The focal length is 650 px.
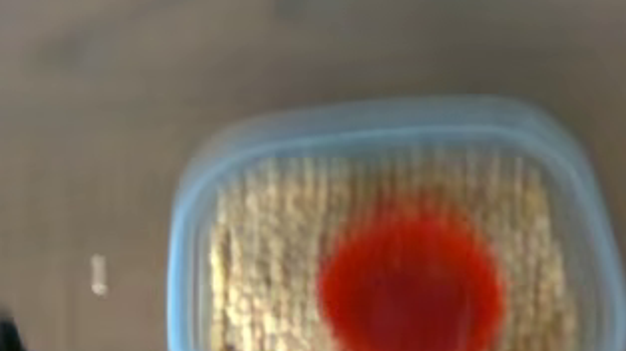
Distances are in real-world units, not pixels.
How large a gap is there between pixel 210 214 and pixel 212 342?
48 millimetres

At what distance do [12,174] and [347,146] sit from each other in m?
0.19

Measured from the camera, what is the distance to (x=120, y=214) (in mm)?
325

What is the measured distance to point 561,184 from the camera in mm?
252

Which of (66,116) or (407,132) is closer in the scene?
(407,132)

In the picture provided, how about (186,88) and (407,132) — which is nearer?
(407,132)

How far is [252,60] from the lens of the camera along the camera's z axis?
0.36 m

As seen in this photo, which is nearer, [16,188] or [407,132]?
[407,132]

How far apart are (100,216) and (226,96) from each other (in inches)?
3.50

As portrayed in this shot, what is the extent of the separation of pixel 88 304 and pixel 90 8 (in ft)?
0.58

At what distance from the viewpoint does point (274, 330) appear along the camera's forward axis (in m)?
0.25

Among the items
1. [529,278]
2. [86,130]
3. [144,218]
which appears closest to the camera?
[529,278]

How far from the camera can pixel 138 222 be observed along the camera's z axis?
32.2 cm

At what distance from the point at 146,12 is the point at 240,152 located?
165 mm

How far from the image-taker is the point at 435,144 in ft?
0.87

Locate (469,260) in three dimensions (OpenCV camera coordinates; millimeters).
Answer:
(57, 31, 236)

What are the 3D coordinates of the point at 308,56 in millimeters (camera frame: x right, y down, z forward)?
(-3, -66, 357)

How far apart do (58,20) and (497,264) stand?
0.933 feet

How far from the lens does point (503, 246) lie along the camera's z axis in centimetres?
25.6

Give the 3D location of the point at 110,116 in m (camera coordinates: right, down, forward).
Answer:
(-0.108, -0.032, 0.349)

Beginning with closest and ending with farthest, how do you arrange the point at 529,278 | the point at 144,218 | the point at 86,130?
the point at 529,278 → the point at 144,218 → the point at 86,130

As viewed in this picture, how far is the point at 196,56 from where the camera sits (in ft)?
1.19

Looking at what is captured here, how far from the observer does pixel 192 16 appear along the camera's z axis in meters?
0.37
